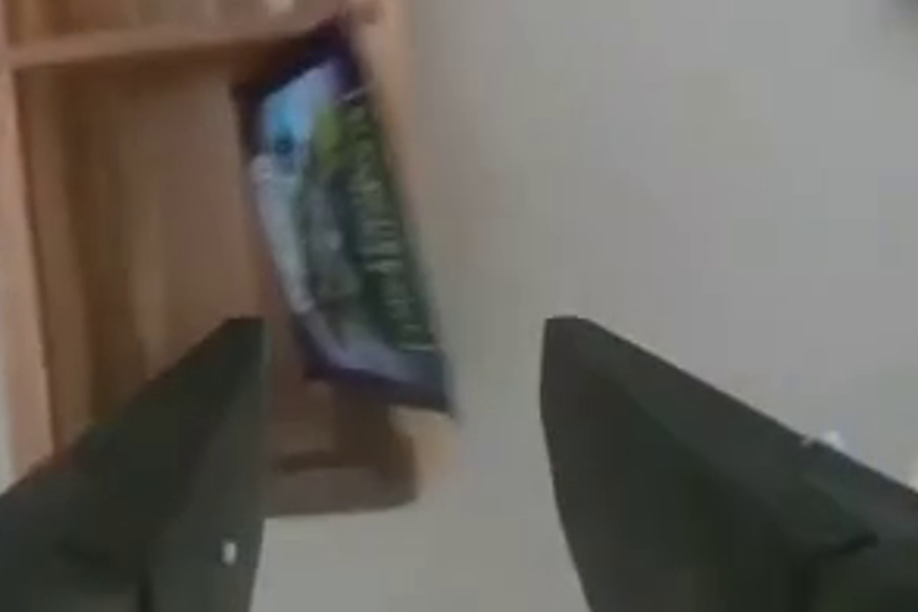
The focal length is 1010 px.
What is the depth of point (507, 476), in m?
0.22
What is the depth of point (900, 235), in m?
0.21
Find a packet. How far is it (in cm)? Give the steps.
Pixel: (323, 182)
Edge pixels: (288, 56), (383, 399)
Size in pixels = √((383 − 288)² + (399 − 56)²) = 356 px
True size ≈ 6.3 cm
Distance from the camera = focal length × true size / size in pixels = 1010 × 6.3 / 356 = 17.9 cm
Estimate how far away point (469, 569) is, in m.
0.22
